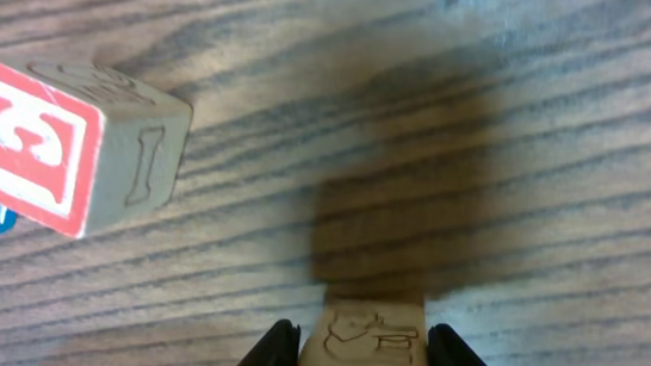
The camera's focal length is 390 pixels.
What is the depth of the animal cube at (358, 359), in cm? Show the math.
True span ≈ 2.6 cm
Edges: (299, 359), (426, 359)
Apparent span = 426 − 299 = 127 px
Distance = focal length × true span ÷ apparent span = 390 × 2.6 ÷ 127 = 8.0 cm
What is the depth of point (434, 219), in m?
0.10
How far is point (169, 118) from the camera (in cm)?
9.4
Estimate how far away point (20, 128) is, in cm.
7.6
